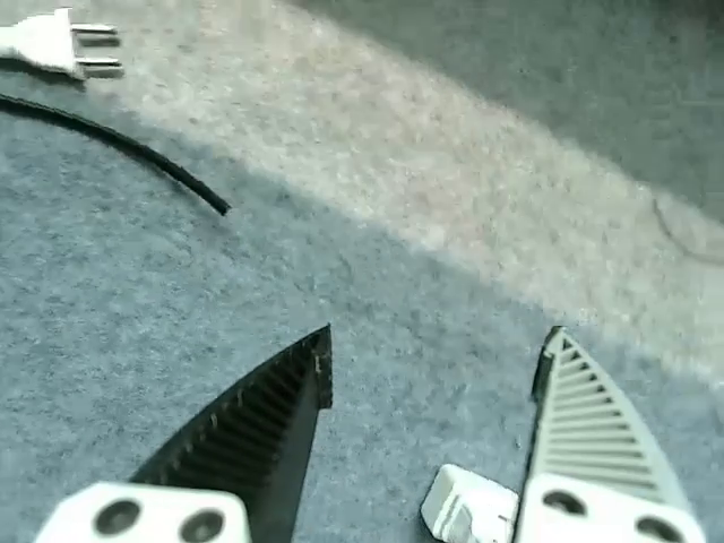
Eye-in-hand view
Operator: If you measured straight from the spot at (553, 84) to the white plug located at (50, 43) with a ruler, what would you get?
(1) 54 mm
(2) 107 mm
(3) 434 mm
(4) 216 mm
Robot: (4) 216 mm
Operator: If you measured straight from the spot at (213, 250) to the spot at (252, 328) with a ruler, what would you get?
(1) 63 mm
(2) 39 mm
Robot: (2) 39 mm
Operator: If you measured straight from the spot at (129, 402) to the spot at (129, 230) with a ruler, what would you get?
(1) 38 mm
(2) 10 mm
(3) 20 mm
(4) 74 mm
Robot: (4) 74 mm
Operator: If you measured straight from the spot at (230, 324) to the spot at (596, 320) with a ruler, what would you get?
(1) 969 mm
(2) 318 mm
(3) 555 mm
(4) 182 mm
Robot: (4) 182 mm
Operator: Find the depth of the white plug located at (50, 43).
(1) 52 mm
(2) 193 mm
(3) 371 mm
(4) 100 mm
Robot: (2) 193 mm
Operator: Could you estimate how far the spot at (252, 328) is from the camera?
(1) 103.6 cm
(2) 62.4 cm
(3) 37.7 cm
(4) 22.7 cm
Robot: (4) 22.7 cm
